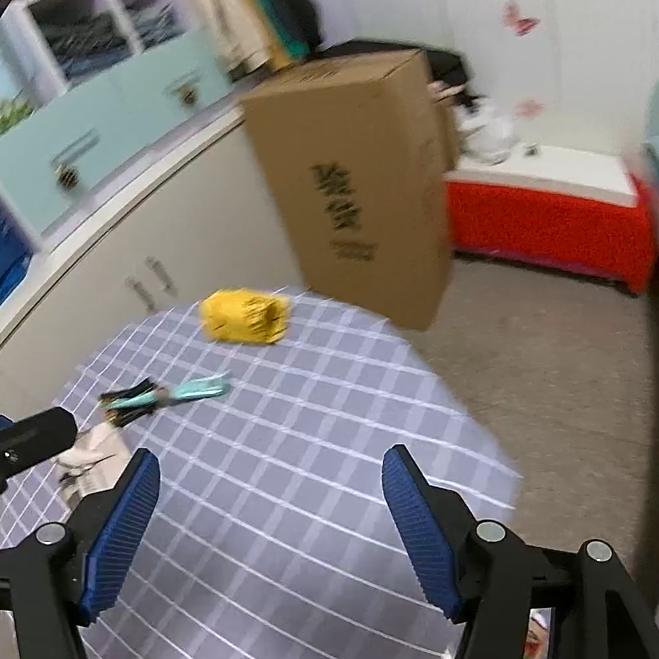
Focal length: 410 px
I'm trying to tell which is farther from the camera, the yellow wrapper near (245, 316) or the tall cardboard box near (343, 133). the tall cardboard box
Judging by the image, how wide do you think the yellow wrapper near (245, 316) is? 62 millimetres
How long is the yellow wrapper near (245, 316) physically? 105 millimetres
